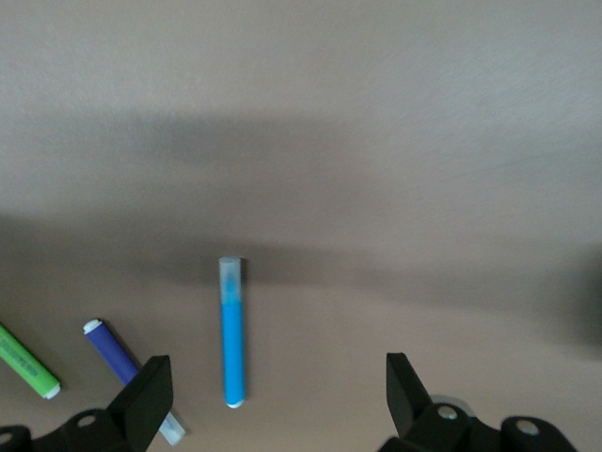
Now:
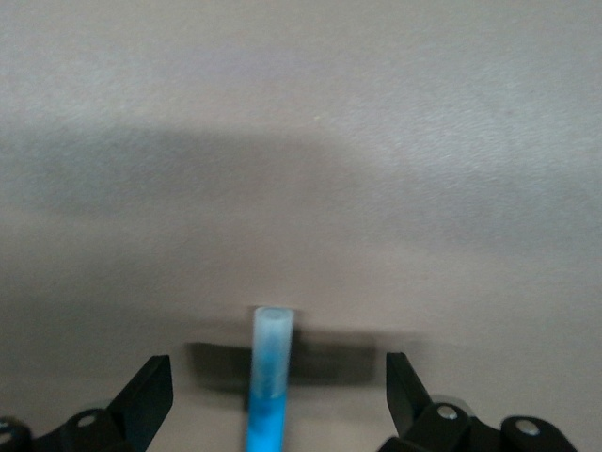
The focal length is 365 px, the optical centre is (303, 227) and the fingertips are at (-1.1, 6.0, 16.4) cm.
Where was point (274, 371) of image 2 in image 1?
[230, 290]
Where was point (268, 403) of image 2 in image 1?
[229, 307]
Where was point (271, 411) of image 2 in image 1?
[231, 311]
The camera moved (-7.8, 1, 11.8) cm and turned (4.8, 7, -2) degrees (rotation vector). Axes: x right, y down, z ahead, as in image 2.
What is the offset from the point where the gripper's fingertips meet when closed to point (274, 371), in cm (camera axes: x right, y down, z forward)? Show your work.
Match in image 1: (230, 290)
Lens distortion: small
Without the rotation = (230, 290) rotated by (-4.8, -7, 2) degrees = (178, 321)
Shift in x = 178 - 274 = -96 px
Pixels from centre = 178 - 303 = -125 px
Depth = (focal length × move right - pixels from centre × move ahead) / shift = (365 × (-7.8) - (-125) × 11.8) / (-96) = (-2847 - (-1475)) / (-96) = -1372 / (-96) = 14.3 cm
Right of the camera = (x - centre x) × depth / focal length = (274 - 303) × 14.3 / 365 = -1.1 cm
Down from the camera = (y - centre y) × depth / focal length = (371 - 227) × 14.3 / 365 = 5.6 cm
Offset = (right, down, depth) - fingertips = (-1.1, 5.6, 14.3) - (-1.1, 6.0, 16.4) = (0.0, -0.4, -2.1) cm
Is that point where the fingertips would close? yes
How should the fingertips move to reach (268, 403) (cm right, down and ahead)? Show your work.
Match in image 1: (229, 307)
Lens distortion: small
Without the rotation = (229, 307) rotated by (-4.8, -7, 2) degrees = (175, 339)
Shift in x = 175 - 268 = -93 px
Pixels from centre = 175 - 303 = -128 px
Depth = (focal length × move right - pixels from centre × move ahead) / shift = (365 × (-7.8) - (-128) × 11.8) / (-93) = (-2847 - (-1510.4)) / (-93) = -1336.6 / (-93) = 14.4 cm
Right of the camera = (x - centre x) × depth / focal length = (268 - 303) × 14.4 / 365 = -1.4 cm
Down from the camera = (y - centre y) × depth / focal length = (403 - 227) × 14.4 / 365 = 6.9 cm
Offset = (right, down, depth) - fingertips = (-1.4, 6.9, 14.4) - (-1.1, 6.0, 16.4) = (-0.3, 0.9, -2.0) cm
Is that point where the fingertips would close? yes
